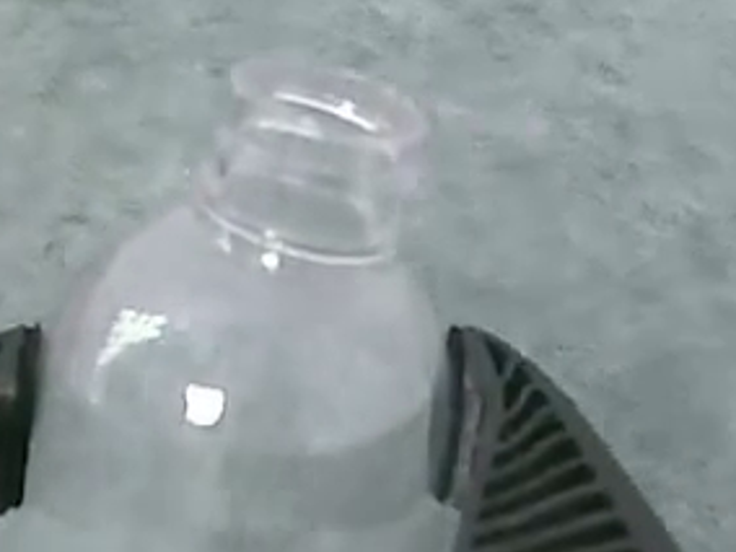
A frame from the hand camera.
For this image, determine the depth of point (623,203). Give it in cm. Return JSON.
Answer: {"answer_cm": 25.9}
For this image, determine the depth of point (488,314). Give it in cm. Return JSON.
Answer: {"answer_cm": 24.4}
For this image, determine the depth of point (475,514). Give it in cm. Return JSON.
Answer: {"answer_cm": 10.8}
